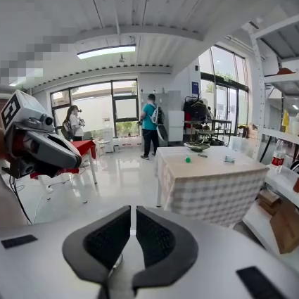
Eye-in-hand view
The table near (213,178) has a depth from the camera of 0.6 metres.
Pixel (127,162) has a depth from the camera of 2.6 metres.
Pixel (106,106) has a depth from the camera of 3.6 metres.
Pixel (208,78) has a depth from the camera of 3.9 metres.
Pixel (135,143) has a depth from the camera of 3.8 metres.
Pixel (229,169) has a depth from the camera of 0.6 metres.
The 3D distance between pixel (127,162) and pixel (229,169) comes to 2.3 metres.
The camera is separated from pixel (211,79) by 4.0 metres.
